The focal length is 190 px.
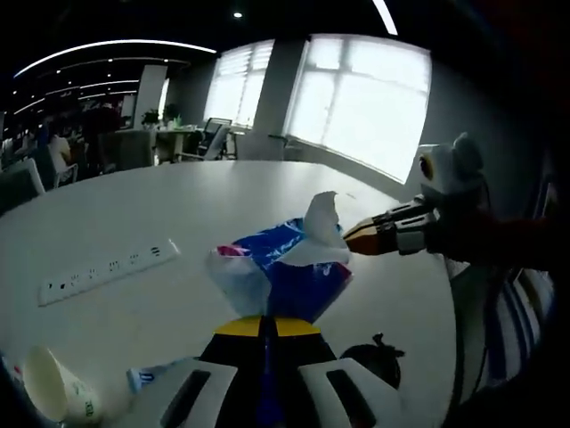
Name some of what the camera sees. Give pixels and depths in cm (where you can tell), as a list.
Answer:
- white tissue (322, 217)
- white table (134, 205): 39.0 cm

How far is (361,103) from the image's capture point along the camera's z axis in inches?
67.89

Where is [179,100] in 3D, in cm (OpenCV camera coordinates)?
(-282.2, -357.1, 397.4)

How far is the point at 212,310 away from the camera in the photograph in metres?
0.227

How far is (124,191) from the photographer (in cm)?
44.2

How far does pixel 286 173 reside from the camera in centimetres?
81.7

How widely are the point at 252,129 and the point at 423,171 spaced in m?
3.224

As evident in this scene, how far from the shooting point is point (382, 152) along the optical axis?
1.751 meters

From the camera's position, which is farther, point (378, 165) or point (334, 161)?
point (334, 161)

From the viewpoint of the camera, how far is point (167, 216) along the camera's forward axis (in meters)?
0.383

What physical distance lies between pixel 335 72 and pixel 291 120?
1.001 metres

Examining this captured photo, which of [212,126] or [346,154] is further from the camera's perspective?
[212,126]

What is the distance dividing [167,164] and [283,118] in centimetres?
225.9

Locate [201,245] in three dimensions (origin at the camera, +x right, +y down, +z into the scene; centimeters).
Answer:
(-14.3, 3.8, 33.1)

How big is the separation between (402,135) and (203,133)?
263.6 centimetres

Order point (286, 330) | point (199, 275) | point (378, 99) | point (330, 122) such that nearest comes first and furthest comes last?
1. point (286, 330)
2. point (199, 275)
3. point (378, 99)
4. point (330, 122)

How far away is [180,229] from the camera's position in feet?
1.168

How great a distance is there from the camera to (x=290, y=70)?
2.093 meters
